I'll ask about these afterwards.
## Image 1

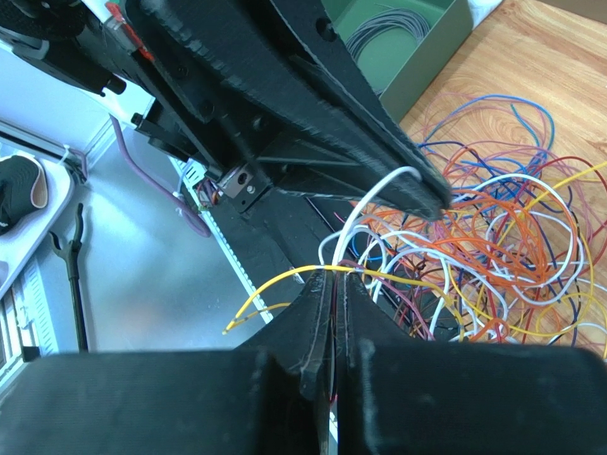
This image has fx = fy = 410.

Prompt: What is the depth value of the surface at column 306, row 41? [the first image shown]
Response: I'd say 0.142 metres.

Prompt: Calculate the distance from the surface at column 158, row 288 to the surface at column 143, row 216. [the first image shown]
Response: Roughly 0.130 metres.

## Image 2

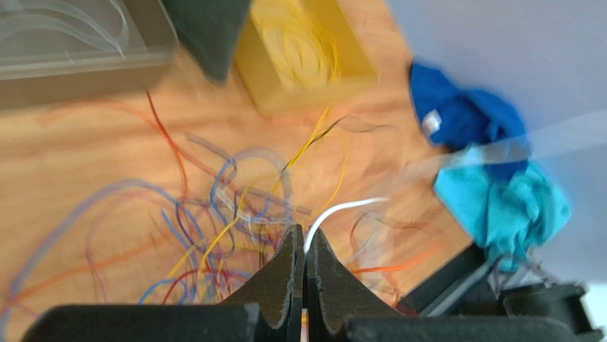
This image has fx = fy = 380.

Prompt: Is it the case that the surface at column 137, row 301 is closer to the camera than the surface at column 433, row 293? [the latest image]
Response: Yes.

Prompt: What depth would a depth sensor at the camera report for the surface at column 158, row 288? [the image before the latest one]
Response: That's 0.598 metres.

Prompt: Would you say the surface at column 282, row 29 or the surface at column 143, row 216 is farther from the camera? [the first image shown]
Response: The surface at column 143, row 216, it's more distant.

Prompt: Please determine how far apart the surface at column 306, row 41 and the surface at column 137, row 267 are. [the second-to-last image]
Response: Best guess: 0.567 metres.

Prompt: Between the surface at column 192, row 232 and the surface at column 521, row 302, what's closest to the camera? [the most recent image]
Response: The surface at column 192, row 232 is the nearer one.

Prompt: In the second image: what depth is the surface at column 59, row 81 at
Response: The surface at column 59, row 81 sits about 0.294 metres away.

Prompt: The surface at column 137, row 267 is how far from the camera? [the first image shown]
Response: Maybe 0.636 metres.

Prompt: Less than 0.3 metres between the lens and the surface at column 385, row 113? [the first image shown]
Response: Yes.

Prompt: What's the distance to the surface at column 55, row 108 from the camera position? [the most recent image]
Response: I'd estimate 0.321 metres.

